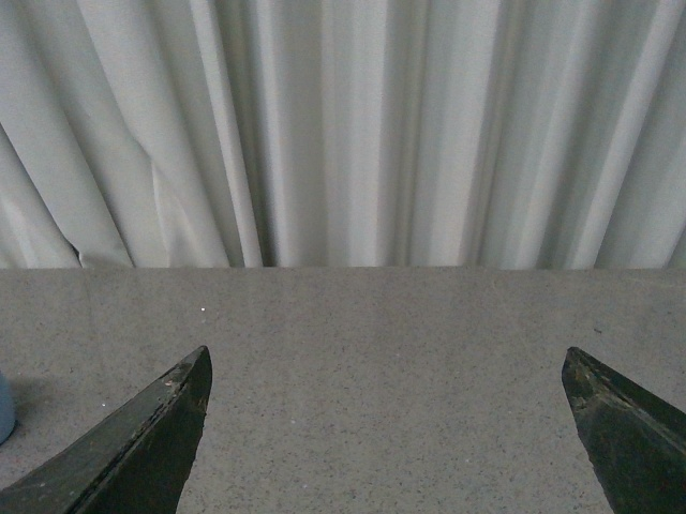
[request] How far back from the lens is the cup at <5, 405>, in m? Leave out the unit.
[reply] 0.406
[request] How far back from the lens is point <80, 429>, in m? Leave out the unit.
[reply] 0.417
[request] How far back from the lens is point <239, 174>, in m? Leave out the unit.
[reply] 0.601
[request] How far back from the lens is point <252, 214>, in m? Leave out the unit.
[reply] 0.650
